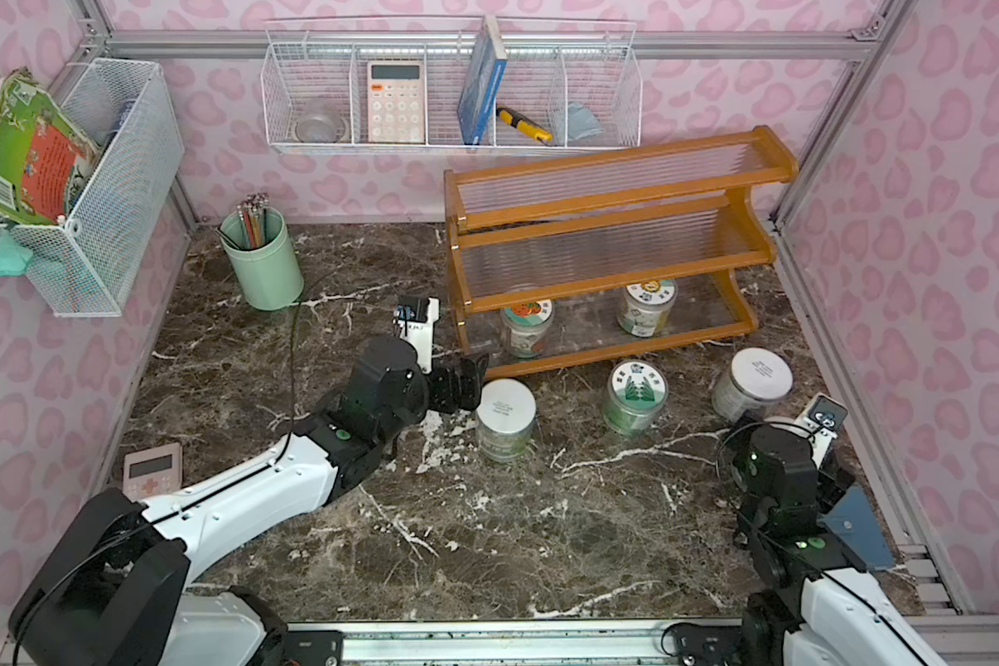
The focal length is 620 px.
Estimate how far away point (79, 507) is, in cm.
92.1
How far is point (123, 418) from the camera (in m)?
1.017
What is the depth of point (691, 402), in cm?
97.7
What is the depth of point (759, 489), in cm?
67.2
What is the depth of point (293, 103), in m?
1.024
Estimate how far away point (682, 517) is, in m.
0.863
